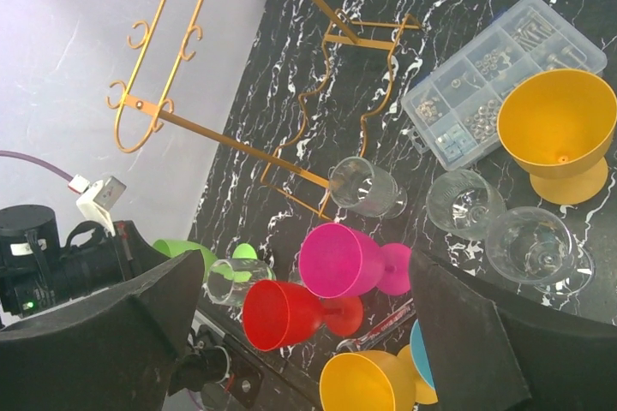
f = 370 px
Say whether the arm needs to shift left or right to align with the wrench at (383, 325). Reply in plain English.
Right, judging by the image.
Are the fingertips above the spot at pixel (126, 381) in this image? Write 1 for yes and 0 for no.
1.
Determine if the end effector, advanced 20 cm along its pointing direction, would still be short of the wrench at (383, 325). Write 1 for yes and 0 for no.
0
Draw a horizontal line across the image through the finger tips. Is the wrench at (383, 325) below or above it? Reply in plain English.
The wrench at (383, 325) appears below the finger tips in the image.
